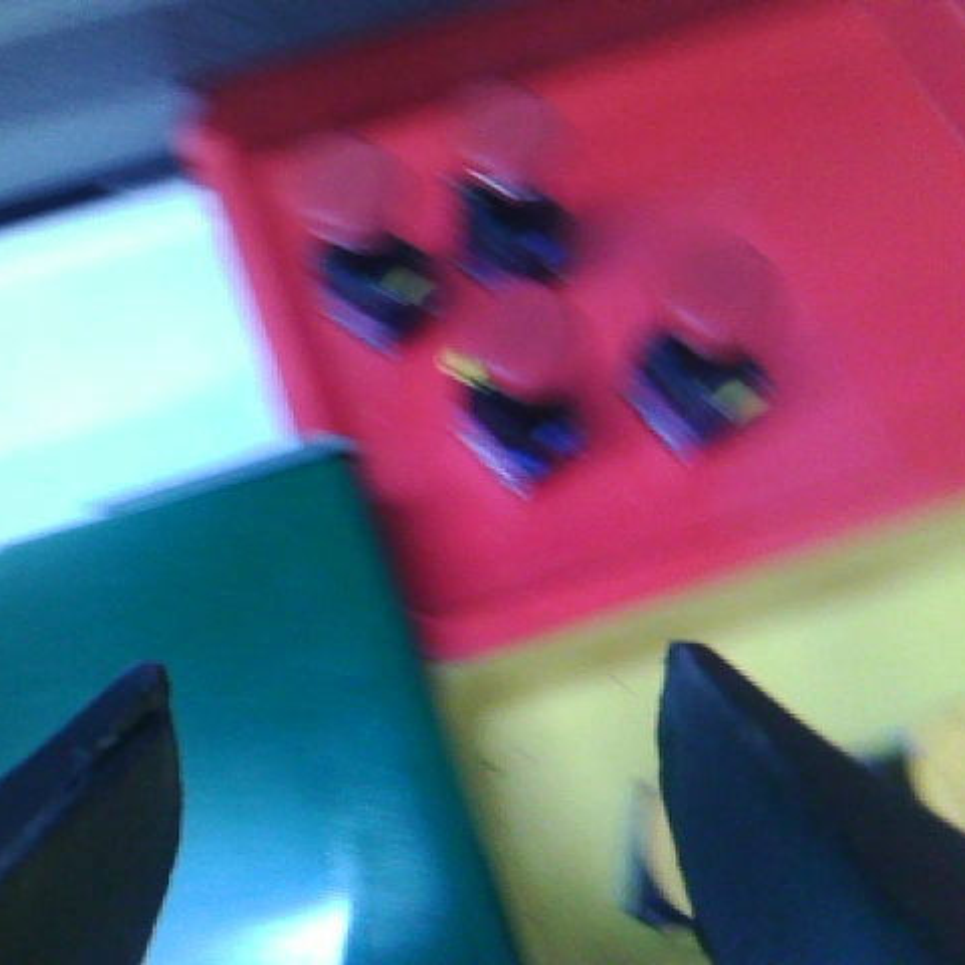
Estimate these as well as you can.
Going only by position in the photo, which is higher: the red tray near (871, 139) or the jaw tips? In the photo, the red tray near (871, 139) appears higher than the jaw tips.
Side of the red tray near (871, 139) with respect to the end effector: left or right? With respect to the fingers, the red tray near (871, 139) is located on the right.
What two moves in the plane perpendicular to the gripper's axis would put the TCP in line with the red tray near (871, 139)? The in-plane displacement from the gripper axis to the red tray near (871, 139) amounts to 0.188 m to the right and 0.050 m up.
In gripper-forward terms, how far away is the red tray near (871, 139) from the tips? Only counting the approach direction, the red tray near (871, 139) is forward of the fingertip plane by 0.342 m.
